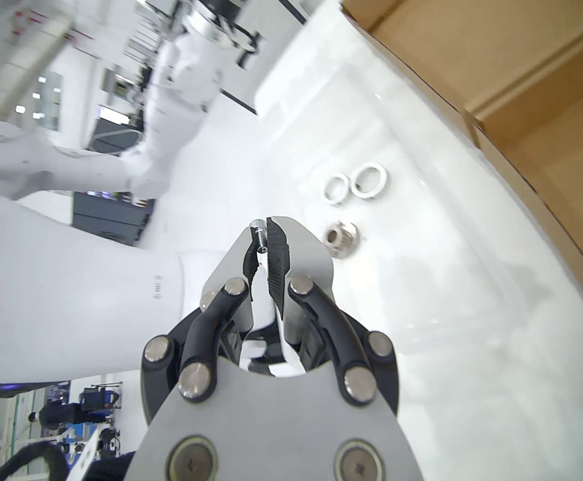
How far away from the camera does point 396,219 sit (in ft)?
0.855

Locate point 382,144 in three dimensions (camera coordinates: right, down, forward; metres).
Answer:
(0.146, -0.123, 0.295)

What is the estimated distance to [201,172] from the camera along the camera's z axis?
334.9 centimetres

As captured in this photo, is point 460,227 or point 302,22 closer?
point 460,227

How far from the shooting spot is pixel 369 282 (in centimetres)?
27.2

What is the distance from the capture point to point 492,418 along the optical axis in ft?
0.518

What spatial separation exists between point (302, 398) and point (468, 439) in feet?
0.796

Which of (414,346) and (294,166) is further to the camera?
(294,166)

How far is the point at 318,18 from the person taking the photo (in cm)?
47.6

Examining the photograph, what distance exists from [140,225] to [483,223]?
4.769 metres

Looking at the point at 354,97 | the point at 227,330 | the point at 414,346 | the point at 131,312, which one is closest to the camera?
the point at 227,330

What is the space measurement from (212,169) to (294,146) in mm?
2869

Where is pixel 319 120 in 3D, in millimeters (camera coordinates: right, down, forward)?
(79, -213, 409)

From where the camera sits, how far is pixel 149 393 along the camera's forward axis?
0.059 metres

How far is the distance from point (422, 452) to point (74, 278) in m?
0.456

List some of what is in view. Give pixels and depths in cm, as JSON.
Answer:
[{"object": "small threaded screw", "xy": [258, 229], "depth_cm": 12.9}]

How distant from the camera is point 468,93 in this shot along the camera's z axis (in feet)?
0.721

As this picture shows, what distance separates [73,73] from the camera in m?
4.647
